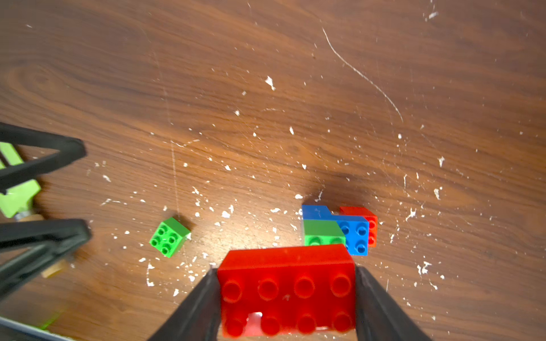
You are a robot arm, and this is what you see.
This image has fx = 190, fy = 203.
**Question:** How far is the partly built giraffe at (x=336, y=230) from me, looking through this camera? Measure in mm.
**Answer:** 158

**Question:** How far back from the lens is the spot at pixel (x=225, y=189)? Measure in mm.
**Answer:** 248

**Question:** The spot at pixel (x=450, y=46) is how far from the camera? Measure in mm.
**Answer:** 220

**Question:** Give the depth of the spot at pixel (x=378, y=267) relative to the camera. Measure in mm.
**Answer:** 240

